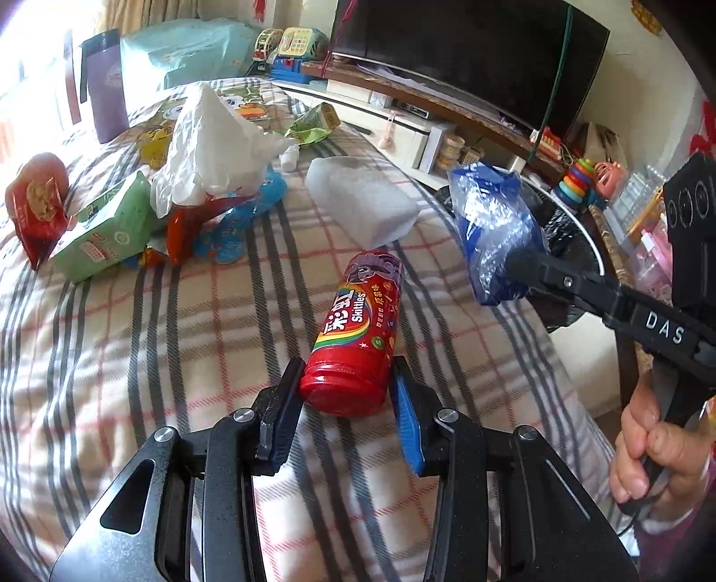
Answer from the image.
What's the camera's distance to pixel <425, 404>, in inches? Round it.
About 3 in

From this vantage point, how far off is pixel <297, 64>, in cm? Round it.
About 105 cm

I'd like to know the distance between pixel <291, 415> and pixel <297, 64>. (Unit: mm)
About 1593 mm

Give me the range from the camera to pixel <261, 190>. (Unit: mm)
About 192 mm

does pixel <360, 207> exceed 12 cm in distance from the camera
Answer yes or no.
Yes

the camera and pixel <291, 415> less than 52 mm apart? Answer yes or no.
No

